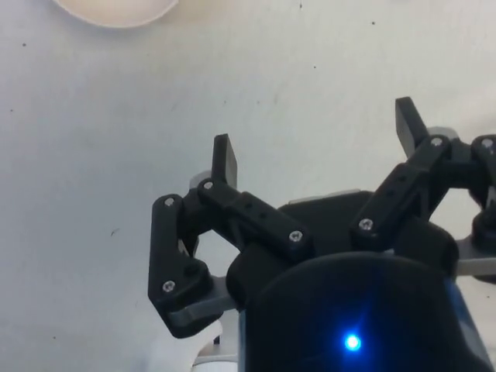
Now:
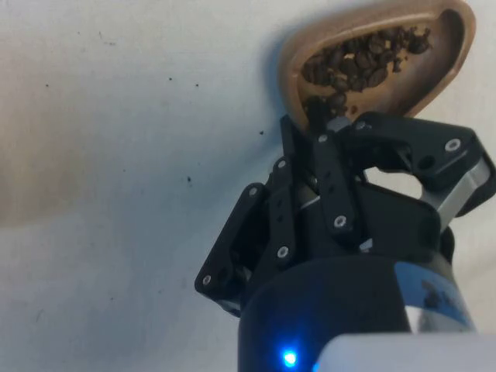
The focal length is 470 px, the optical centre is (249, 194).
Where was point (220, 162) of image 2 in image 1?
out of view
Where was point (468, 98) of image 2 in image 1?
out of view
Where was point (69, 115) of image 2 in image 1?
out of view
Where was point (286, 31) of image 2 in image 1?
out of view
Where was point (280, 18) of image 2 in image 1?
out of view
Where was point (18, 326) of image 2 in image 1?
[157, 116]
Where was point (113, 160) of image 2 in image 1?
out of view
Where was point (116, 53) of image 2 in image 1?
out of view
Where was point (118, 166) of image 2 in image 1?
out of view
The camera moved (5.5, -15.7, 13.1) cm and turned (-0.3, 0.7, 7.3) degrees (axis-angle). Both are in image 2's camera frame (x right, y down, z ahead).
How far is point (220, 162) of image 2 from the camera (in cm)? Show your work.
Same point in image 1: out of view, so can't triangulate
Estimated depth ≈ 27.3 cm
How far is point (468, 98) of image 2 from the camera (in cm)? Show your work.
Same point in image 1: out of view, so can't triangulate
Estimated depth ≈ 27.2 cm
